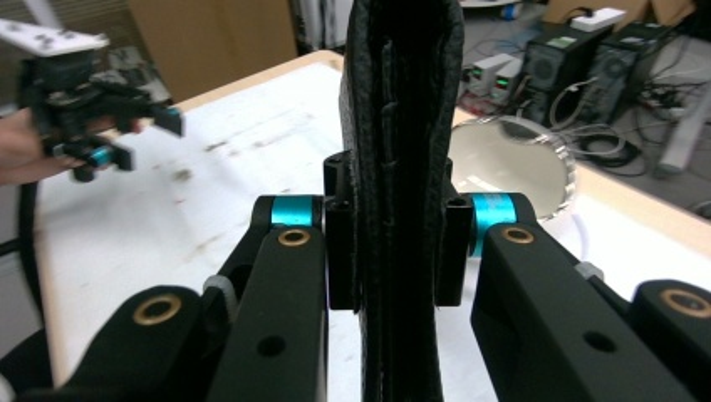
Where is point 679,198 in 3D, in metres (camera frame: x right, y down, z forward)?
(1.091, -0.006, 1.215)

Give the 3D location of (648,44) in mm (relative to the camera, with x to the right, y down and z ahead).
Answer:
(1076, -574, 1329)

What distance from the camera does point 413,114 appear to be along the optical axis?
0.08 metres

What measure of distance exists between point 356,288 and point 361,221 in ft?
0.06

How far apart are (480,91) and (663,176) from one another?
0.83m

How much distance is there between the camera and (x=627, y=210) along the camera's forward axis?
0.41 metres

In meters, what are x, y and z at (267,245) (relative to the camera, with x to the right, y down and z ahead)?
(-0.018, 0.009, 0.073)

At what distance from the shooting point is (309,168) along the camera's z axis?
481mm

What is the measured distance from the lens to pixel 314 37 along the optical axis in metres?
1.41

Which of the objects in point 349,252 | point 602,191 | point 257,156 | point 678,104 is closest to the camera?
point 349,252

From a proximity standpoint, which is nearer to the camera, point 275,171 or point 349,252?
point 349,252

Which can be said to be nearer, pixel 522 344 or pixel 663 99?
pixel 522 344

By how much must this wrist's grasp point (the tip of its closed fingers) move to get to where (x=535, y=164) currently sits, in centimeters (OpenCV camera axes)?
(14.6, -3.7, 19.9)

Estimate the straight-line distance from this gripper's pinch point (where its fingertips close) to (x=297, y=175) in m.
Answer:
0.37

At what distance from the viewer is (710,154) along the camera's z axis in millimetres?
1352

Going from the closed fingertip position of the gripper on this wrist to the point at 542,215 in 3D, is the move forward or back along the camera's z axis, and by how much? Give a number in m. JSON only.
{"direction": "forward", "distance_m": 0.170}

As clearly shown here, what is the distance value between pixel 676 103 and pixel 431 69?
204.3 centimetres

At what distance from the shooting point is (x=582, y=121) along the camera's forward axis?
1557 millimetres

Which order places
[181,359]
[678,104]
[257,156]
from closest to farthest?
1. [181,359]
2. [257,156]
3. [678,104]

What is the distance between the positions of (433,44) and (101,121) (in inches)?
16.59

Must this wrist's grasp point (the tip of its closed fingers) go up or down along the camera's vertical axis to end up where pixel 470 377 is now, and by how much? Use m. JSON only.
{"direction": "down", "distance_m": 0.129}

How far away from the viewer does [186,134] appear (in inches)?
22.32

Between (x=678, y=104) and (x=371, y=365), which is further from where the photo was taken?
(x=678, y=104)

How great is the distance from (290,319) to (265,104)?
60.7 cm

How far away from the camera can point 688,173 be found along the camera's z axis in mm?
1296

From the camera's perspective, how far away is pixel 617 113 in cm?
151.1

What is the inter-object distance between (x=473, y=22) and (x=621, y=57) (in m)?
1.44
